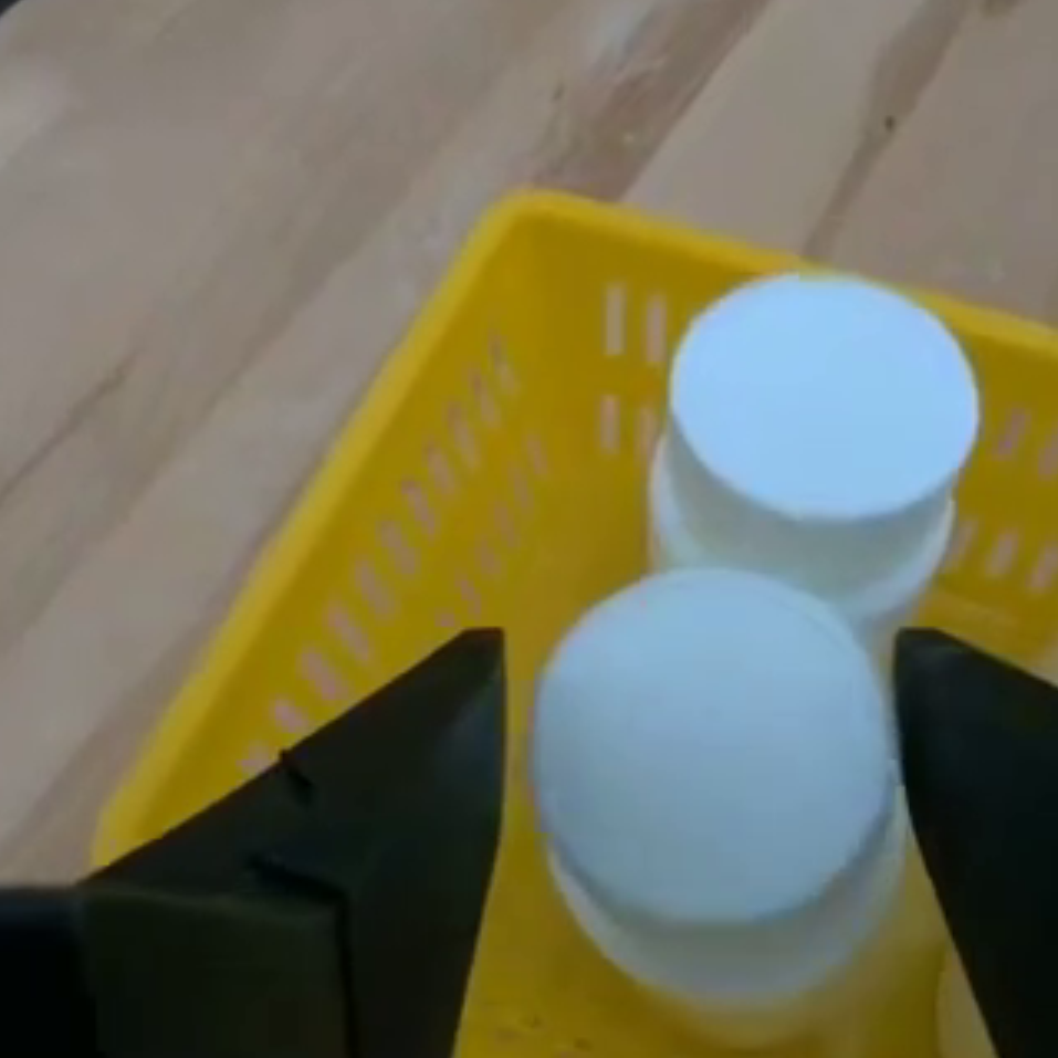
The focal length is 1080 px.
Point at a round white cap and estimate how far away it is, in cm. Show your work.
Position in the image: (714, 751)
Edges: (532, 747), (890, 747)
Size in the image = 890 - 532 = 358 px
Real size: about 3.4 cm
Distance from the camera = focal length * real size / size in the image = 1080 * 3.4 / 358 = 10.3 cm
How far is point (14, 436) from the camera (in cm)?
21.8
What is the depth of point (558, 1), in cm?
28.2
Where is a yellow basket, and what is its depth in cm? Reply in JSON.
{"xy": [465, 525], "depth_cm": 17.1}
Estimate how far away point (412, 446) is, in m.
0.151
